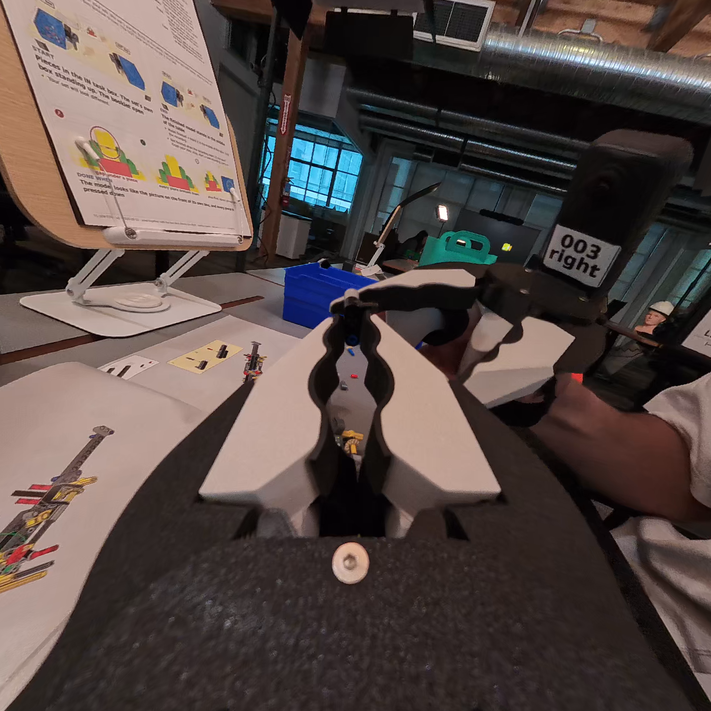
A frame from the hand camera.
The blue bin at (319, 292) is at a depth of 57.0 cm.
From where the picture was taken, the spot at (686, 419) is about 28.7 cm away.
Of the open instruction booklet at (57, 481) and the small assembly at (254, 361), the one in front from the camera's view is the open instruction booklet.
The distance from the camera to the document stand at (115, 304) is 45.5 cm.
